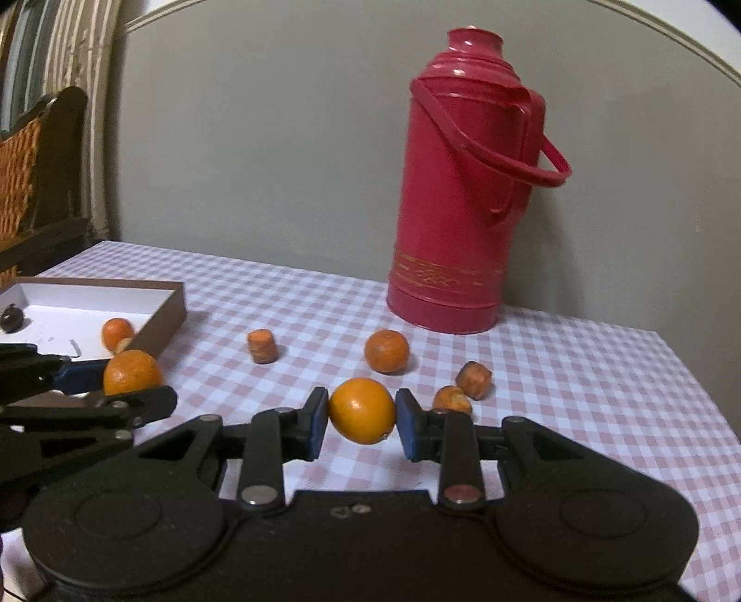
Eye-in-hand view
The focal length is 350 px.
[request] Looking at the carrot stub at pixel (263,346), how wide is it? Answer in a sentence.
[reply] A gripper closing on the carrot stub at pixel (263,346) needs an opening of about 0.028 m.
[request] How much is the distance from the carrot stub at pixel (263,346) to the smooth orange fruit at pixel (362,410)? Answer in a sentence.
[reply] The smooth orange fruit at pixel (362,410) lies at a distance from the carrot stub at pixel (263,346) of about 0.202 m.
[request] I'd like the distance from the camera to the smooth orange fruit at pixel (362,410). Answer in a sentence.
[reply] The smooth orange fruit at pixel (362,410) lies at roughly 0.134 m from the camera.
